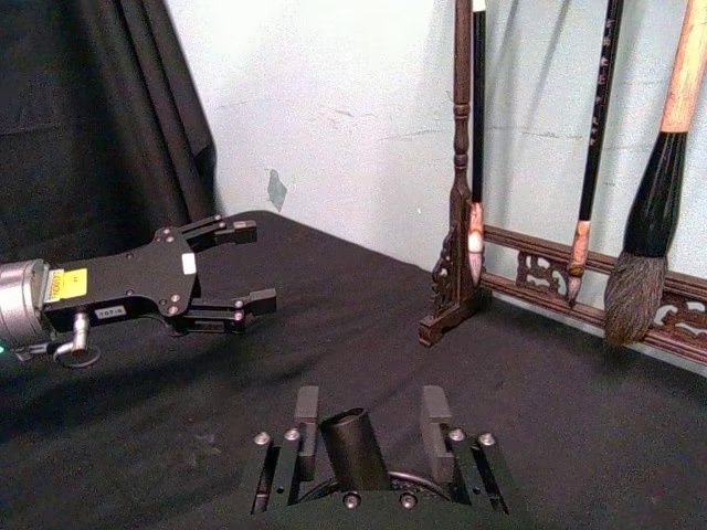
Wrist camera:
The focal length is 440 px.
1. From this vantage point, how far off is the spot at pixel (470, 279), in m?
0.397 m
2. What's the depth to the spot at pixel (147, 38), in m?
0.789 m
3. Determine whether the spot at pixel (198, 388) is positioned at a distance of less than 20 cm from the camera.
nope
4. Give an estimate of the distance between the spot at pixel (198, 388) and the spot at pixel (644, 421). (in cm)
35.5 cm
